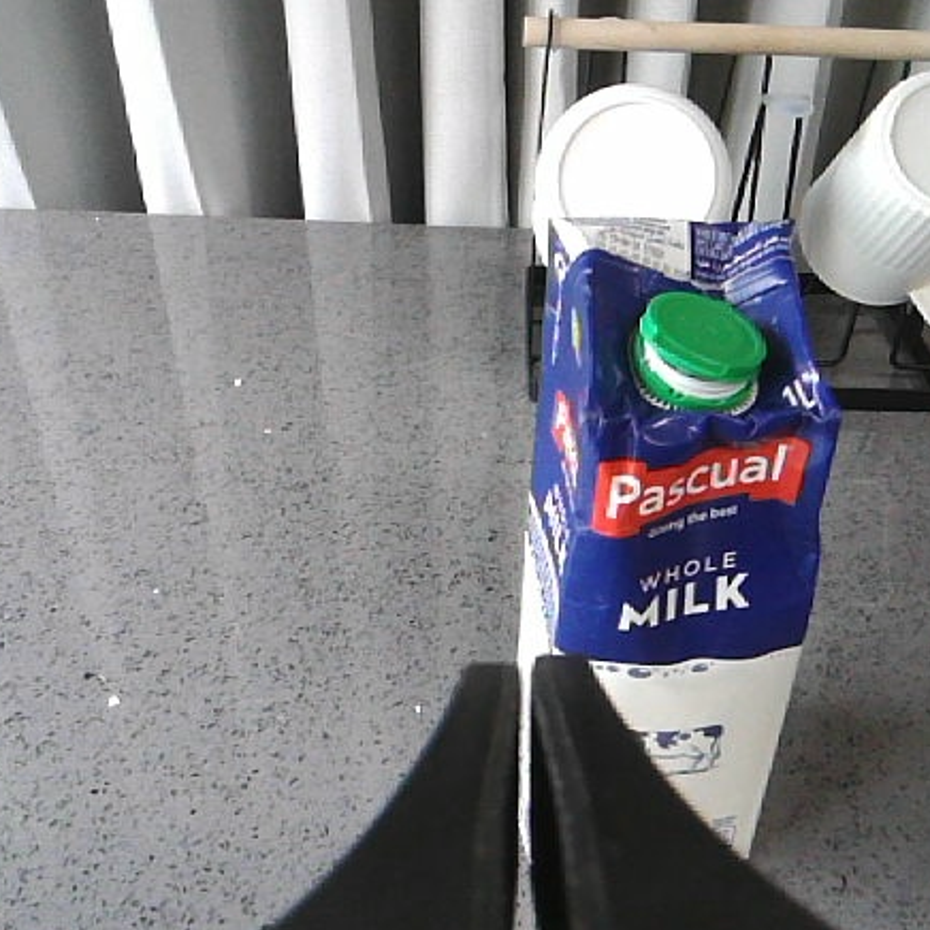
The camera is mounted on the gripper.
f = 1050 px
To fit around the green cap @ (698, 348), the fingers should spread 1 in.
